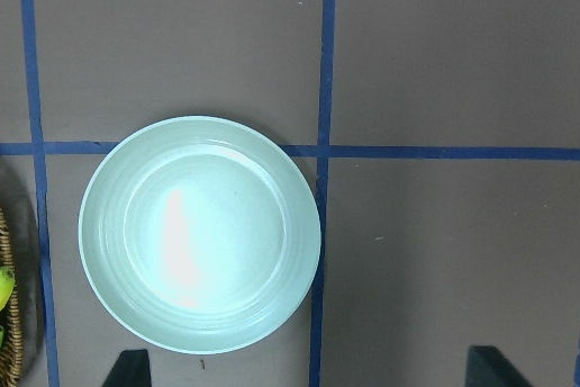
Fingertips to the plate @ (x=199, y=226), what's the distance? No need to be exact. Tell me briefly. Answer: The straight-line distance between the gripper tips and the plate @ (x=199, y=226) is 30 centimetres.
